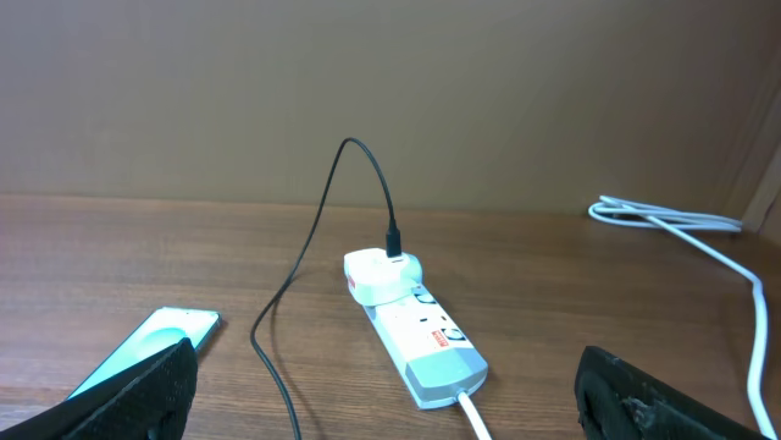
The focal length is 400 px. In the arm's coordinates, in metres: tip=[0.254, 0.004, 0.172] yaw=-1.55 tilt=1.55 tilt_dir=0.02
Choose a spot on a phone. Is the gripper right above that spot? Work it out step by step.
Phone: at (172, 324)
Going straight down, the gripper lands: below the image
Offset right in the image ≈ -0.195 m
Offset up in the image ≈ 0.217 m
Image right, in the arm's axes = (cos(yaw), sin(yaw)) = (cos(-1.55), sin(-1.55)) = (0.021, -1.000)
Image up, in the arm's axes = (-sin(yaw), cos(yaw)) = (1.000, 0.021)
Move = offset right × image right + offset up × image up = -0.195 × (0.021, -1.000) + 0.217 × (1.000, 0.021) = (0.213, 0.200) m
Goal = tip + move = (0.254, 0.004) + (0.213, 0.200) = (0.467, 0.204) m
Length of the move = √(0.213² + 0.200²) = 0.292 m
Lined up (within 0.02 m)? 0.292 ≥ 0.02, so no
